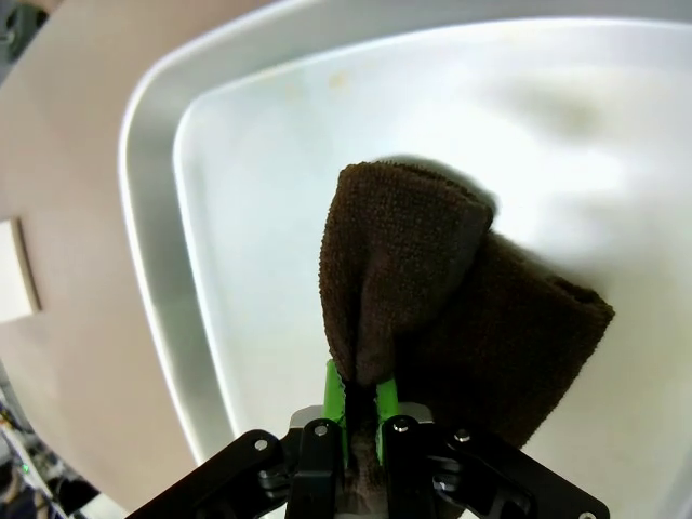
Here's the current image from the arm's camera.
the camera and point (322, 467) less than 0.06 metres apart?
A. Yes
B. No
B
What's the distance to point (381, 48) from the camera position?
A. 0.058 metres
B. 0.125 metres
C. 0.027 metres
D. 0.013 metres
B
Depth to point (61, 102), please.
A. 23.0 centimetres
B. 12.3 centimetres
A
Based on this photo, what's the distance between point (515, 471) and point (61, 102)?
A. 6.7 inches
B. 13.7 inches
B
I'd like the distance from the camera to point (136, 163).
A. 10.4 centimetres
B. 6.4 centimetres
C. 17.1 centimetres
C
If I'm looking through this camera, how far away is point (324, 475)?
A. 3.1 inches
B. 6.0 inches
A
